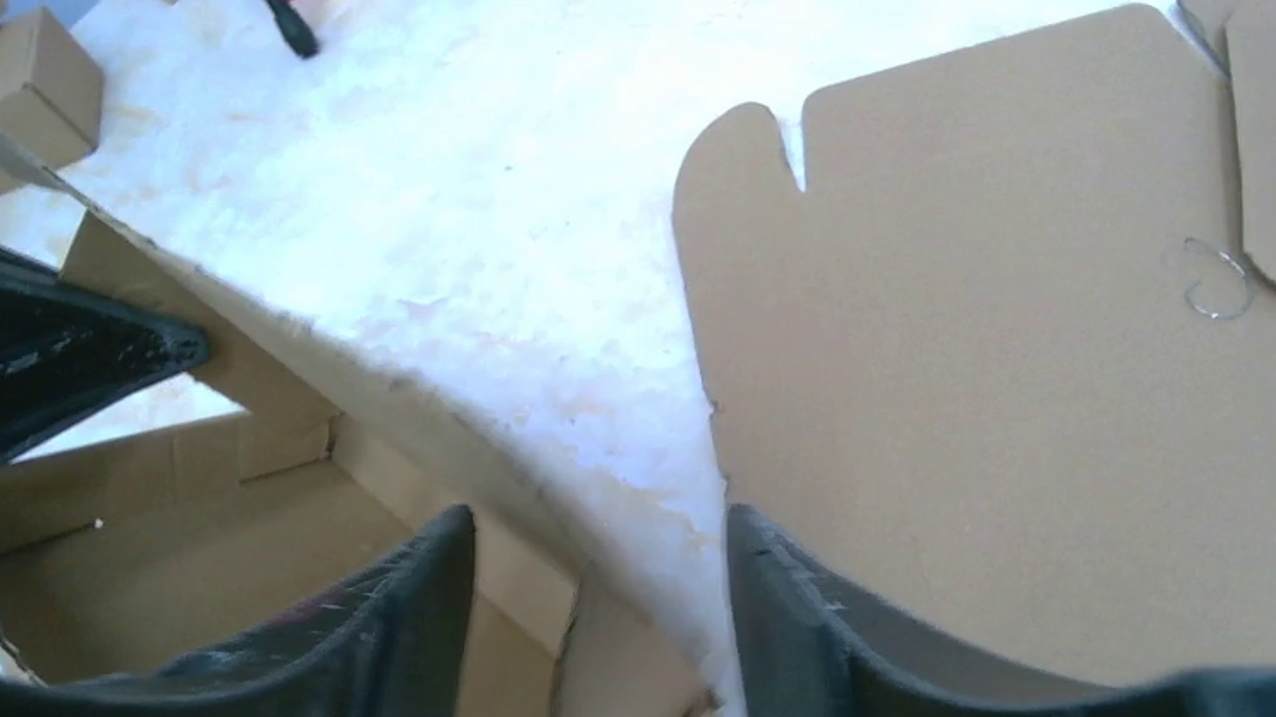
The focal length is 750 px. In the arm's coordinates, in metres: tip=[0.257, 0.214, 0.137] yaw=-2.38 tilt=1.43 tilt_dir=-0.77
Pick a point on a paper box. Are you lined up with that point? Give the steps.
Paper box: at (136, 542)
Going straight down, the gripper lands at: (689, 662)
Offset right in the picture ≈ -0.173 m
Offset up in the picture ≈ 0.031 m
Picture right, in the arm's axes = (cos(yaw), sin(yaw)) = (cos(-2.38), sin(-2.38)) = (-0.724, -0.690)
Picture up, in the arm's axes = (-sin(yaw), cos(yaw)) = (0.690, -0.724)
Move = offset right × picture right + offset up × picture up = -0.173 × (-0.724, -0.690) + 0.031 × (0.690, -0.724) = (0.147, 0.097) m
New position = tip + move = (0.257, 0.214) + (0.147, 0.097) = (0.404, 0.311) m
Distance to move = √(0.147² + 0.097²) = 0.176 m
Lined up (within 0.02 m)? 0.176 ≥ 0.02, so no
